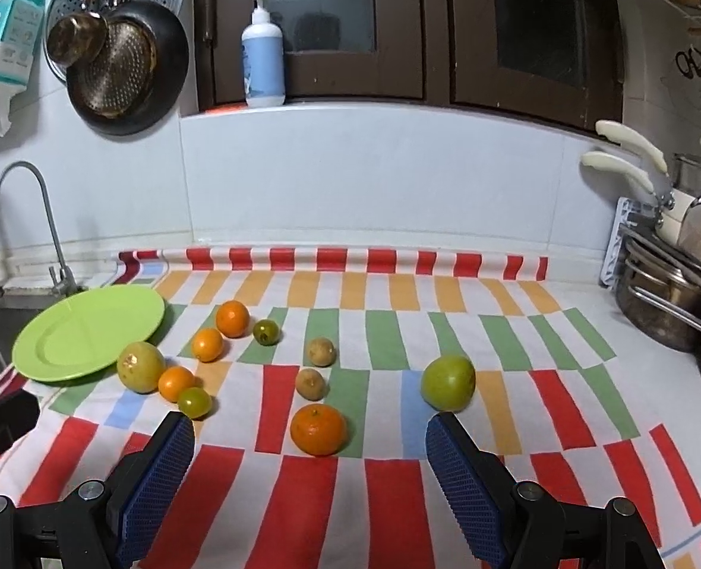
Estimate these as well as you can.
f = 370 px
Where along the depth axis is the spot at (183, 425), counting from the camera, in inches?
The depth is 3.8 inches.

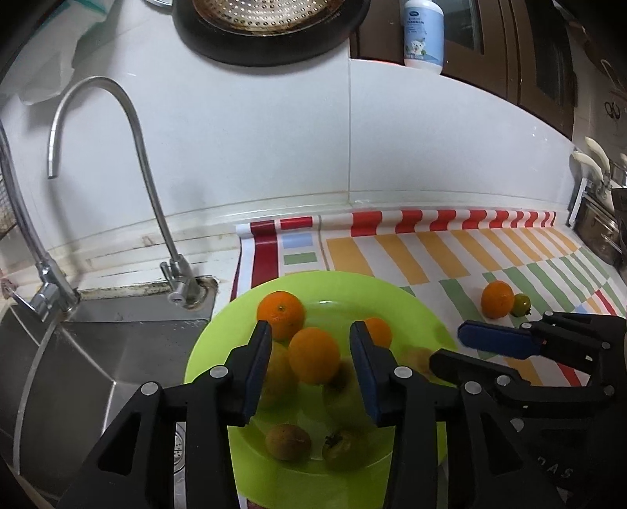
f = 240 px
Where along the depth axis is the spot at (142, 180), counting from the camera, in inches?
The depth is 10.3 inches.

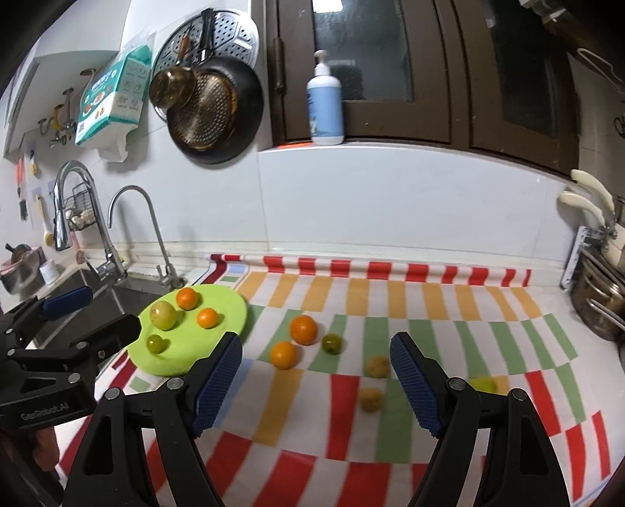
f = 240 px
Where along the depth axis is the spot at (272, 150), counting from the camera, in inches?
The depth is 15.8 inches.

